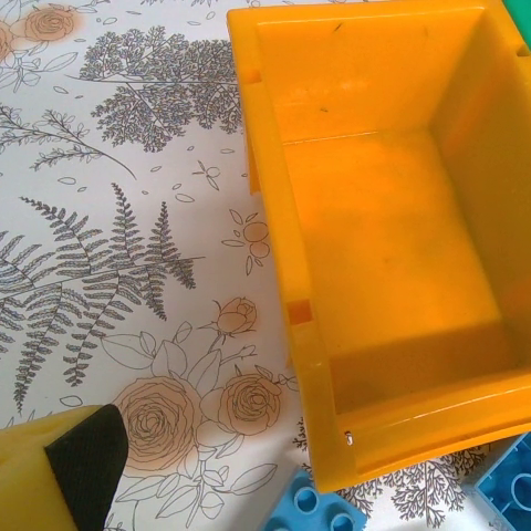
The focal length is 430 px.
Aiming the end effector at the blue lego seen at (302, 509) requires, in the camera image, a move down.
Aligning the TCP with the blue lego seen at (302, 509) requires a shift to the left.
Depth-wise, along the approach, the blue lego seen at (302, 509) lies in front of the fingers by 0.04 m.
